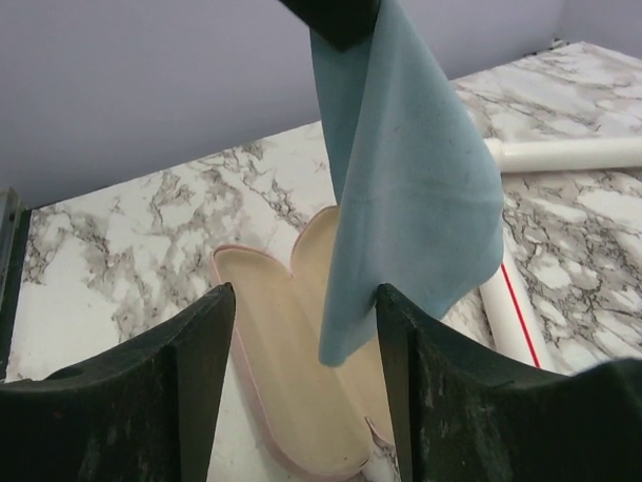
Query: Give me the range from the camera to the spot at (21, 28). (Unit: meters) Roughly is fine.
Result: I'd say 0.36 meters.
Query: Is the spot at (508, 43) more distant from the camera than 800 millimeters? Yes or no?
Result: No.
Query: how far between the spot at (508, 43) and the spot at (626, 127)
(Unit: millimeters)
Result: I'd say 254 millimeters.
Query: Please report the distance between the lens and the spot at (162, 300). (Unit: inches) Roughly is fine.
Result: Maybe 12 inches.
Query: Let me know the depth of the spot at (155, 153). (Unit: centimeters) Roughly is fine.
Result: The spot at (155, 153) sits about 47 centimeters away.
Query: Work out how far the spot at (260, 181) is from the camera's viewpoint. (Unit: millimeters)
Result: Roughly 397 millimeters from the viewpoint.
